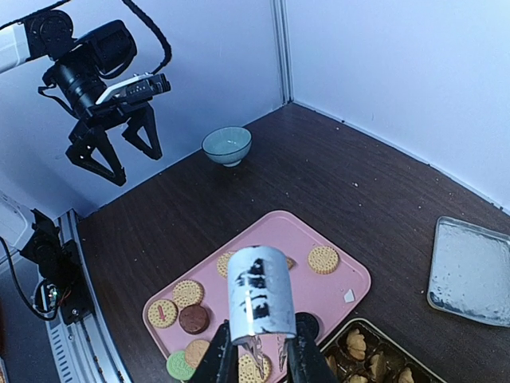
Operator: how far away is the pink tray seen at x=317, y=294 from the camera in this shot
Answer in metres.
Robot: Looks like 0.369 metres.
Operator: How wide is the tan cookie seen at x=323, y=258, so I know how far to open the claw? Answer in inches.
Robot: The tan cookie seen at x=323, y=258: about 1.9 inches.
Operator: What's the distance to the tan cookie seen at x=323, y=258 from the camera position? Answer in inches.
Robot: That's 15.8 inches.
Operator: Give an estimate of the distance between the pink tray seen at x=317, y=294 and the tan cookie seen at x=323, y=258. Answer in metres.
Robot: ~0.058 metres
